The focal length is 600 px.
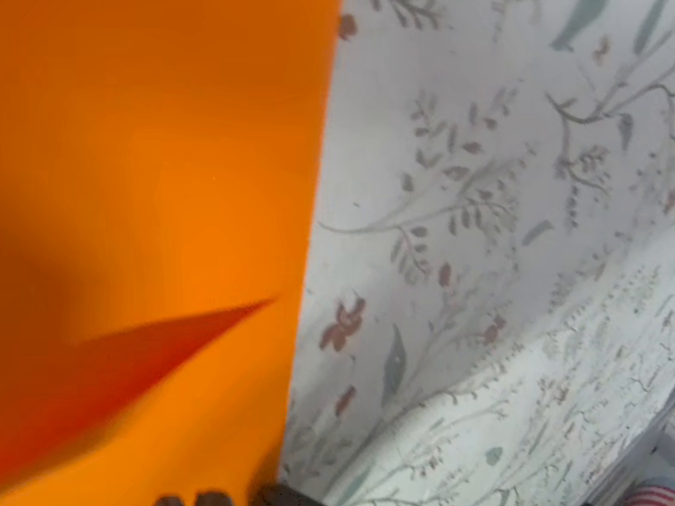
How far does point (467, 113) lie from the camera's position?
17.5cm

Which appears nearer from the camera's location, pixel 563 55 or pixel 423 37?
pixel 423 37

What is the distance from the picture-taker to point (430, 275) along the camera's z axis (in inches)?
7.76

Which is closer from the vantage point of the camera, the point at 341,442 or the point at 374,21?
the point at 374,21

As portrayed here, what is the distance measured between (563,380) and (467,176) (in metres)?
0.213

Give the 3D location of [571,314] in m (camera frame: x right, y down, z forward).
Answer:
(0.107, 0.026, 0.329)

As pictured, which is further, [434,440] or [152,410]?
[434,440]

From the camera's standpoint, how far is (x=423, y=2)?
0.457 ft

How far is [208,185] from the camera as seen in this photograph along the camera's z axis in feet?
0.353

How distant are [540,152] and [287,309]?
0.396 feet

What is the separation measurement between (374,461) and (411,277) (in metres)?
0.070

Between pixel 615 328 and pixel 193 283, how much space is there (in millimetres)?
352

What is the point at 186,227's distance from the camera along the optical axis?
0.354ft

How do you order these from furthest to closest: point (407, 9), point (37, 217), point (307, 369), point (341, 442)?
1. point (341, 442)
2. point (307, 369)
3. point (407, 9)
4. point (37, 217)

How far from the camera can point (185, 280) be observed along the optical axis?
0.113 metres

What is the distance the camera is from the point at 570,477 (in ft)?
1.630

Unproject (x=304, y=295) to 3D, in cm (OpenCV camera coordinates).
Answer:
(-1.0, 0.9, 15.1)

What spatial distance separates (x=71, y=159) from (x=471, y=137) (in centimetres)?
12.5

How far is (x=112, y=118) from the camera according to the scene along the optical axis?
87 millimetres

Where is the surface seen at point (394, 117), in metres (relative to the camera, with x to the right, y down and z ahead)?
(0.012, -0.031, 0.149)

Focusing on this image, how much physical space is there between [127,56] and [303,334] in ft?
0.293

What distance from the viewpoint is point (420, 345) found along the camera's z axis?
0.213 metres

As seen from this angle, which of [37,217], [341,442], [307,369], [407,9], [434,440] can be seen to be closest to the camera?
[37,217]
